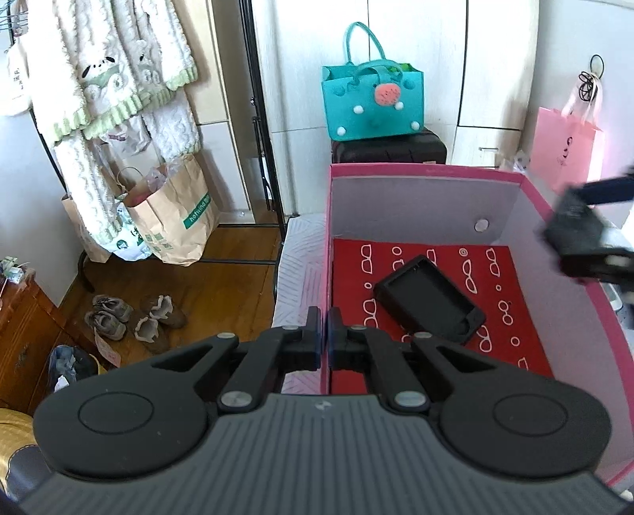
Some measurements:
Between the pink box near (416, 171) and the black suitcase near (388, 151), the one more in the foreground is the pink box.
The spot at (81, 263) and the black phone case near (428, 303) are 147cm apart.
The actual distance between the pink box near (416, 171) and the teal felt bag near (373, 103) is close to 60cm.
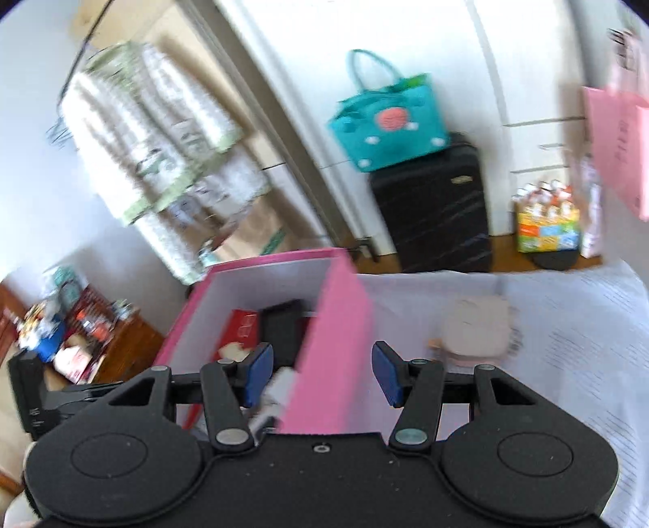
Between the spot at (518, 236) and the spot at (313, 353), the one more in the foreground is the spot at (313, 353).
The spot at (170, 308) and the pink box near (333, 317) are 155cm apart.
The actual distance between the spot at (145, 108) and the spot at (292, 239) is close to 86cm.
